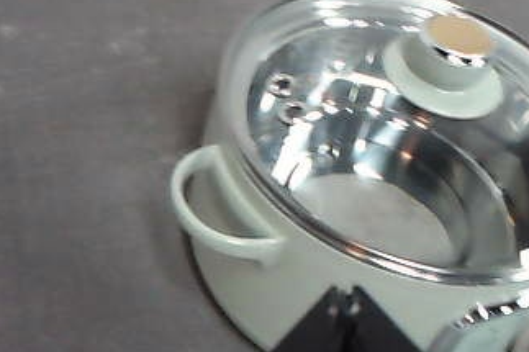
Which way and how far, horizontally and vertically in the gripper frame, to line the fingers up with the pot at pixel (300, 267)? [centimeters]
Go 2.2 cm left and 10.5 cm down.
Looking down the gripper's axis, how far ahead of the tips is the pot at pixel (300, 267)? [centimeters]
About 20.9 cm.
